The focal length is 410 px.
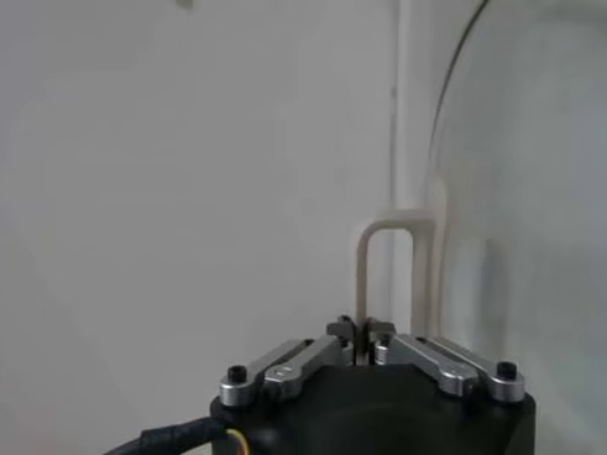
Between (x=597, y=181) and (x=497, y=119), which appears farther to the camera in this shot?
(x=497, y=119)

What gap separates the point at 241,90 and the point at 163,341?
0.396 meters

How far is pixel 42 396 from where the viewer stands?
0.684 m

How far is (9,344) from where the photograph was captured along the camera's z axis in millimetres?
668

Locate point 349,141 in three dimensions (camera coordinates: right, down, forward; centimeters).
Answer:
(6.5, -12.0, 56.4)

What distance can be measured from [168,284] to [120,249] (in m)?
0.086

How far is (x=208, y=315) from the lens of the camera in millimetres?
633

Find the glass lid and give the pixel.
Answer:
(582, 221)

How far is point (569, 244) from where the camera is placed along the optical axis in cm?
15.9

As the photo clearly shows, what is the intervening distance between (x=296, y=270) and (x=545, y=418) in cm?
44.7

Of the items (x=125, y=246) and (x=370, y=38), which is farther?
(x=125, y=246)

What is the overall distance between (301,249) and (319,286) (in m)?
0.063

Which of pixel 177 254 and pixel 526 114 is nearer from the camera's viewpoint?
pixel 526 114

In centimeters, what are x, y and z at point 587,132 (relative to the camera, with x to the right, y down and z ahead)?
(10.9, -3.6, 14.6)

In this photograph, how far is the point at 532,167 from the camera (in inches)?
7.41

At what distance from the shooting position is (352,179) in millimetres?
575

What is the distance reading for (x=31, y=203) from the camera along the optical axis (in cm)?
61.5

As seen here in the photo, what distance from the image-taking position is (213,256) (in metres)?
0.612
